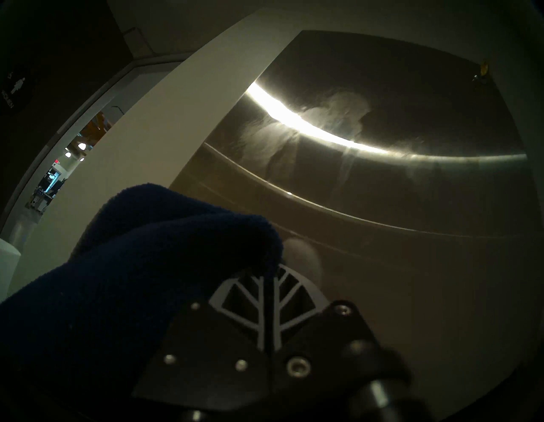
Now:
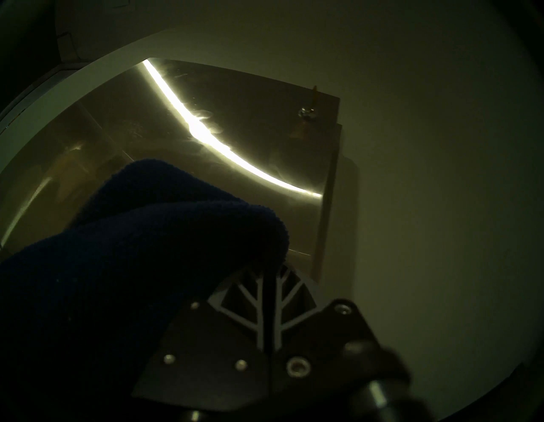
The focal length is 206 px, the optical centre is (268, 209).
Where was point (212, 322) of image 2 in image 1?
on the gripper
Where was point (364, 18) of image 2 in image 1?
out of view
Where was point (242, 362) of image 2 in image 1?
on the gripper
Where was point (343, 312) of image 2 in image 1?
on the gripper
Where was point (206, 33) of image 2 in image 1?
[306, 8]
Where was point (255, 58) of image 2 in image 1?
[373, 27]
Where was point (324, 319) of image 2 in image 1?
on the gripper
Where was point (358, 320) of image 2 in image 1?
on the gripper
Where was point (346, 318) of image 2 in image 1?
on the gripper
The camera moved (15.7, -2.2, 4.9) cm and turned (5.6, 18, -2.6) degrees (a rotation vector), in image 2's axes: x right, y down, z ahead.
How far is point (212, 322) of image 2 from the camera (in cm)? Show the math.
Match in image 1: it moves with the camera, so can't triangulate
Depth by eye ~ 6.7 cm
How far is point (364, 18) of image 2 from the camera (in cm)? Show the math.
Match in image 1: out of view, so can't triangulate
Depth by eye ~ 61.1 cm
